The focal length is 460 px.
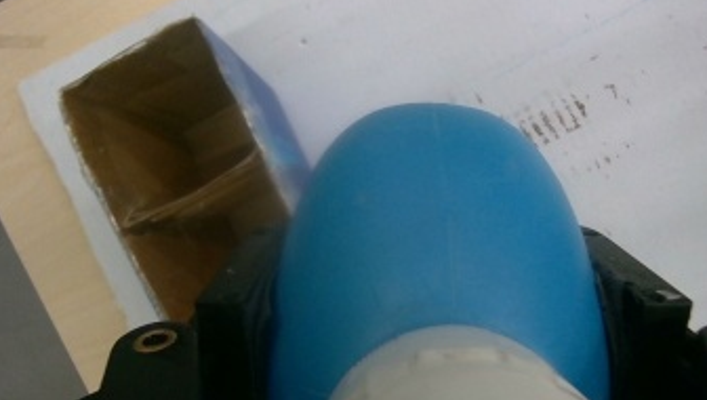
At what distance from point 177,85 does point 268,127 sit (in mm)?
91

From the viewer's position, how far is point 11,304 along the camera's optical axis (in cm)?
121.0

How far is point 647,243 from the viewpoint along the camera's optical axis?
0.414 metres

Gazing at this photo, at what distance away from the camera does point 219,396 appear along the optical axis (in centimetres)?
7.5

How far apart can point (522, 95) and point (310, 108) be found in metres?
0.200

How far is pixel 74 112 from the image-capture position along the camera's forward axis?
0.294 metres

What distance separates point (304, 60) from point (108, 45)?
0.199 metres

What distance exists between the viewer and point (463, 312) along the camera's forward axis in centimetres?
6.5

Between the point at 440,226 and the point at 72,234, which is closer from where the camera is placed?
the point at 440,226

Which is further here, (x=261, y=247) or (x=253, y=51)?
(x=253, y=51)

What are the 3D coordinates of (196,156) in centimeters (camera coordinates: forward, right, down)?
(44.4, -14.9, -4.1)

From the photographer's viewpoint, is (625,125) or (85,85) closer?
(85,85)

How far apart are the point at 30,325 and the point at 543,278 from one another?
146.4 cm

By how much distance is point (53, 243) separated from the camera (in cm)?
48.4

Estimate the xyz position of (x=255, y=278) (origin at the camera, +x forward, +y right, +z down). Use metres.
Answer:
(0.079, -0.017, 0.014)

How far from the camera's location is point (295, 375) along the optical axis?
0.071 meters

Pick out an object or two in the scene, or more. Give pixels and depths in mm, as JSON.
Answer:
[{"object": "bottle", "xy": [434, 251], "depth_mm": 70}]

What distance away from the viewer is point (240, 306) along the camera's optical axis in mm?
72
